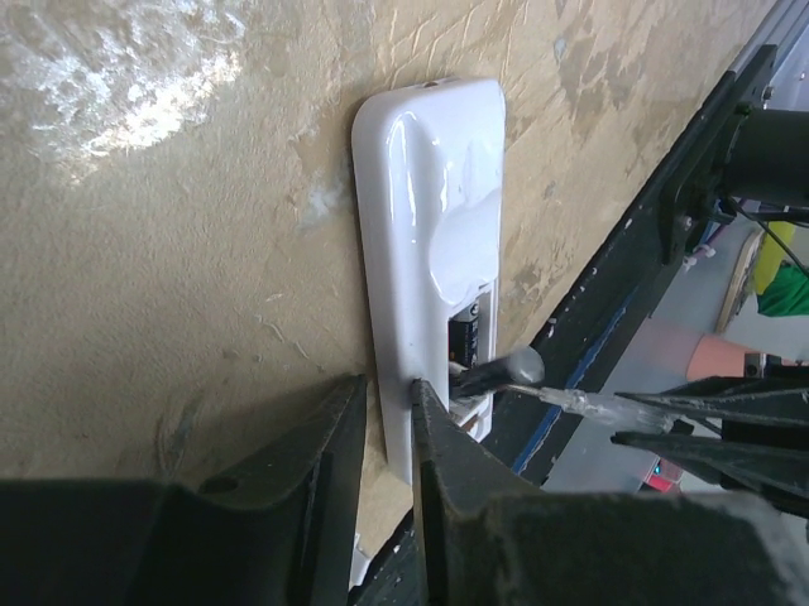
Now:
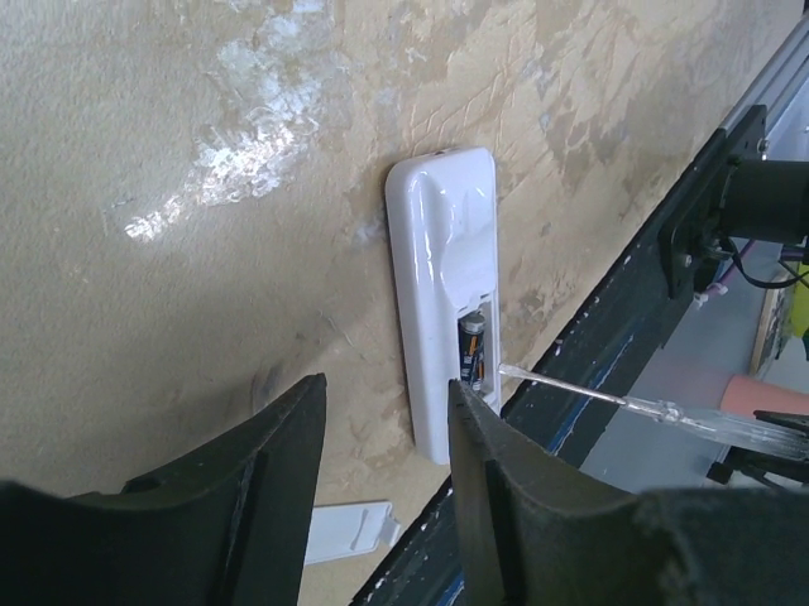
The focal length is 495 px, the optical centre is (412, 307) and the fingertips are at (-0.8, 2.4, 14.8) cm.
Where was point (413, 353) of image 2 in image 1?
[387, 359]
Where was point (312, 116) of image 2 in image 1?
[233, 12]
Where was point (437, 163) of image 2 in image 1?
[429, 100]
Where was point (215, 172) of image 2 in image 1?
[52, 101]
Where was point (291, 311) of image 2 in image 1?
[213, 321]
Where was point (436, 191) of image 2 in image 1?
[427, 141]
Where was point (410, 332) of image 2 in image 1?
[384, 334]
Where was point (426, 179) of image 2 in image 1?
[413, 124]
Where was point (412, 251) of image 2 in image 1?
[391, 228]
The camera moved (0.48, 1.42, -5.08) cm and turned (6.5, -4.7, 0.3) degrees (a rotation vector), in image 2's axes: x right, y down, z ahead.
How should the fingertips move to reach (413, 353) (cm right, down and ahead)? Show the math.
Match in image 1: (387, 359)
Lens distortion: small
With the camera's turn undone = (387, 359) rotated by (-6.5, 4.7, -0.3) degrees = (428, 417)
Shift in y = 417 - 353 = 64 px
Pixels from centre = 417 - 307 = 110 px
Depth = (focal length * move down - pixels from centre * move ahead) / shift = (495 * 1.42 - 110 * (-5.08)) / 64 = (702.9 - (-558.8)) / 64 = 1261.7 / 64 = 19.7 cm
Right of the camera = (x - centre x) * depth / focal length = (413 - 412) * 19.7 / 495 = 0.0 cm
Down from the camera = (y - centre y) * depth / focal length = (353 - 307) * 19.7 / 495 = 1.8 cm
From the fingertips = (right, down, depth) - fingertips = (0.0, 1.8, 19.7) - (-0.8, 2.4, 14.8) = (0.8, -0.6, 4.9) cm
Between the fingers? no
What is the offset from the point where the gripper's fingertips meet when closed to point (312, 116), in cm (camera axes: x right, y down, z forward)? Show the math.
Match in image 1: (233, 12)
Lens distortion: small
With the camera's turn undone = (233, 12) rotated by (-6.5, 4.7, -0.3) degrees = (285, 90)
Shift in x = 285 - 312 = -27 px
Pixels from centre = 285 - 412 = -127 px
Depth = (focal length * move right - pixels from centre * move ahead) / shift = (495 * 0.48 - (-127) * (-5.08)) / (-27) = (237.6 - 645.16) / (-27) = -407.56 / (-27) = 15.1 cm
Right of the camera = (x - centre x) * depth / focal length = (312 - 412) * 15.1 / 495 = -3.1 cm
Down from the camera = (y - centre y) * depth / focal length = (116 - 307) * 15.1 / 495 = -5.8 cm
From the fingertips = (right, down, depth) - fingertips = (-3.1, -5.8, 15.1) - (-0.8, 2.4, 14.8) = (-2.3, -8.2, 0.3) cm
Between the fingers? no
